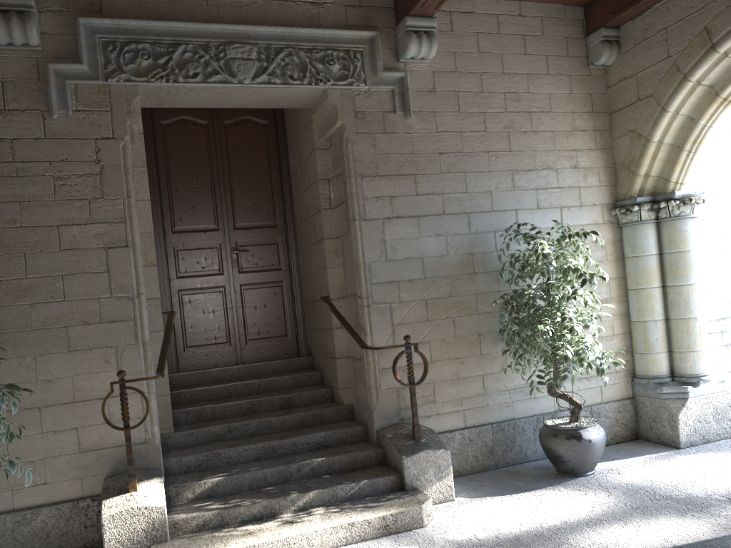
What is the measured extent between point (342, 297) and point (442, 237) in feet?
2.59

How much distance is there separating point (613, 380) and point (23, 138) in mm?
4064

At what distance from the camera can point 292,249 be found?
5003mm

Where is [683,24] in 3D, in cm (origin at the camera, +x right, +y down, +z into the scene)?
(198, -174, 393)

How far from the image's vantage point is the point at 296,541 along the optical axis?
10.1 ft

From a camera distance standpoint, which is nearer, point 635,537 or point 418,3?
point 635,537

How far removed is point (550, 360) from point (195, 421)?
2314 mm

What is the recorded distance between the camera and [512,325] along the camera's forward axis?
3781 mm

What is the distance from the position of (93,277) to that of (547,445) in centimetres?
283

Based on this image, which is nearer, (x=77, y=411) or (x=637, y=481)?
(x=77, y=411)

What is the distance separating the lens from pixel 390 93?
4.05 m

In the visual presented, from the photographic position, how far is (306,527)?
3.14 meters

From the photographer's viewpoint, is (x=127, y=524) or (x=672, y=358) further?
(x=672, y=358)

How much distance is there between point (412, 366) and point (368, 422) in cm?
58

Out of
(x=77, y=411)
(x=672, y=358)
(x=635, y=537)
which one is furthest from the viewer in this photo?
(x=672, y=358)

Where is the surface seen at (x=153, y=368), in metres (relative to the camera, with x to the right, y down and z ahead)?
(-1.31, 0.40, 3.90)

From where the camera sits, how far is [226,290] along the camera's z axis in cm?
485

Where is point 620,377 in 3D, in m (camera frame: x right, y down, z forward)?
(1.85, 0.54, 4.59)

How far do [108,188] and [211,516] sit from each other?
6.08 ft

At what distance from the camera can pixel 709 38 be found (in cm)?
378

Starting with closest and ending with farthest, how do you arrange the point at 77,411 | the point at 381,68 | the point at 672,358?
the point at 77,411, the point at 381,68, the point at 672,358

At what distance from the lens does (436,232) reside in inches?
163

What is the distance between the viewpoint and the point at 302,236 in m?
4.84
